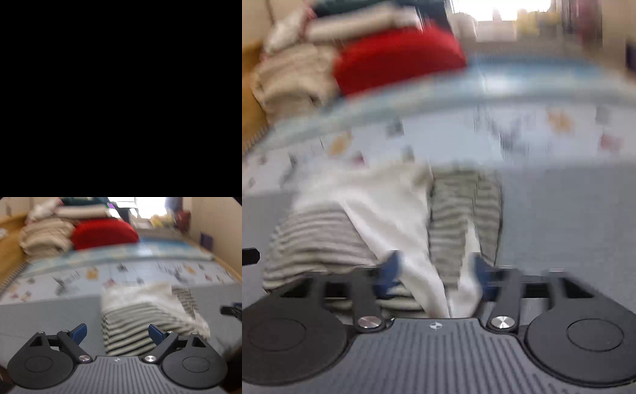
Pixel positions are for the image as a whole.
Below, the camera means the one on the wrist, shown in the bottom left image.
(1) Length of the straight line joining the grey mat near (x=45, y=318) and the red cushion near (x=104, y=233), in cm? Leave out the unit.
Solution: 81.1
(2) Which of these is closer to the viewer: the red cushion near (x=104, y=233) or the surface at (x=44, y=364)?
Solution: surface at (x=44, y=364)
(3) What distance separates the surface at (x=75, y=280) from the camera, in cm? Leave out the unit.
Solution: 60.8
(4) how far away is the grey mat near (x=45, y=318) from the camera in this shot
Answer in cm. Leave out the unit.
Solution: 39.1
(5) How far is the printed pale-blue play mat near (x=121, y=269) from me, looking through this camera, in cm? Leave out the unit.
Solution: 66.1
